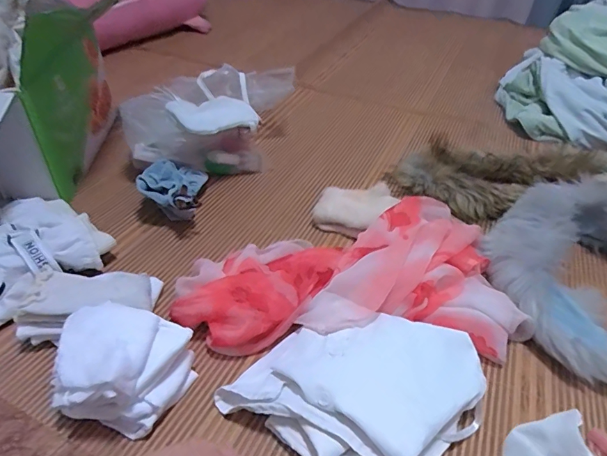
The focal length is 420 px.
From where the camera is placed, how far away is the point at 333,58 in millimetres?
1073

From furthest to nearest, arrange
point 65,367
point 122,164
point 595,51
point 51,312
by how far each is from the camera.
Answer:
point 595,51 → point 122,164 → point 51,312 → point 65,367

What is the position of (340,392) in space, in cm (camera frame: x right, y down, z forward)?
(3.1, 14.0, 35.8)

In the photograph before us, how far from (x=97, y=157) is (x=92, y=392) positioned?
51.0 centimetres

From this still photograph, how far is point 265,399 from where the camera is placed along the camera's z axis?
369 mm

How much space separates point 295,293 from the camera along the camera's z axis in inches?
17.83

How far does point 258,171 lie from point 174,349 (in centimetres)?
39.4

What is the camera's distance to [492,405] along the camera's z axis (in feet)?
1.36

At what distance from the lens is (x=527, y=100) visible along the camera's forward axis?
37.46 inches

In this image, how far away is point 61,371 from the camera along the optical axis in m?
0.35

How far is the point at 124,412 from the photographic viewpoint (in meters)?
0.36

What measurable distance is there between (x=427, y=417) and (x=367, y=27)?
112.6 cm

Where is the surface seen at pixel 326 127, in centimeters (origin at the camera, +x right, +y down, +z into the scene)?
(4.6, -20.2, 84.7)

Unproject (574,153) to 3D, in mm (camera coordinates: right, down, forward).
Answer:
(449, -124, 693)

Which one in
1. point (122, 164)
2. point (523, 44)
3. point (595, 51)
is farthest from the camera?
point (523, 44)

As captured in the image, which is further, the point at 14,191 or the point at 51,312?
the point at 14,191

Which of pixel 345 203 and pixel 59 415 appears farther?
pixel 345 203

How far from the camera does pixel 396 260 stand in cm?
48.4

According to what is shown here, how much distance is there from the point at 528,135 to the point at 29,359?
2.927 ft

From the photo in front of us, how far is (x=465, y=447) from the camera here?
14.98 inches

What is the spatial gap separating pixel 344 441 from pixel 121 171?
0.55m

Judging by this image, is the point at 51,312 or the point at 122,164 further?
the point at 122,164

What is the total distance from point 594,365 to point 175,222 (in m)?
0.54
